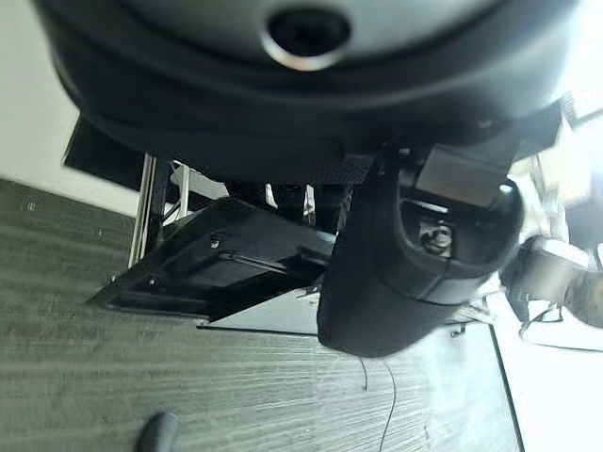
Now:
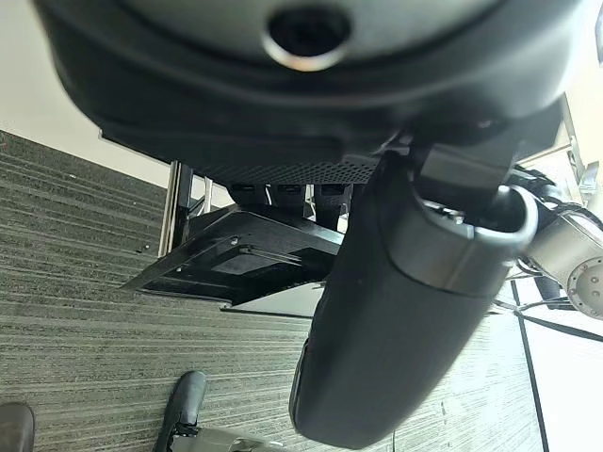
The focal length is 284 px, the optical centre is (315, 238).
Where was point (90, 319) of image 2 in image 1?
[47, 362]
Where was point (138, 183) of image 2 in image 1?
[105, 213]
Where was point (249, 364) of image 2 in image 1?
[225, 401]
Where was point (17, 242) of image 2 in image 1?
out of view
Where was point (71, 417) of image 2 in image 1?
out of view
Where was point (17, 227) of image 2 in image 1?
out of view
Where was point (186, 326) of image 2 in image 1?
[155, 363]
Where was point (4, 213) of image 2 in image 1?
out of view
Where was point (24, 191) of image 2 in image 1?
out of view
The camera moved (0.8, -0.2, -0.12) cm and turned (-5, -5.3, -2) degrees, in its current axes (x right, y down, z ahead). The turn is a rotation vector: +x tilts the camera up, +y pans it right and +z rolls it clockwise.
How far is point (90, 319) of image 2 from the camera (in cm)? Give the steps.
Match in image 1: (47, 362)
Lens distortion: small
Without the rotation = (47, 362) rotated by (5, 5.3, 2) degrees = (97, 318)
Parallax in x = 97 - 90 = 7 px, too small to triangulate
Depth ~ 54.4 cm
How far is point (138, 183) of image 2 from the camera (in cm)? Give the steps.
Match in image 1: (105, 213)
Lens distortion: small
Without the rotation = (105, 213) rotated by (5, 5.3, 2) degrees = (142, 183)
Parallax in x = 142 - 138 = 4 px, too small to triangulate
Depth ~ 65.2 cm
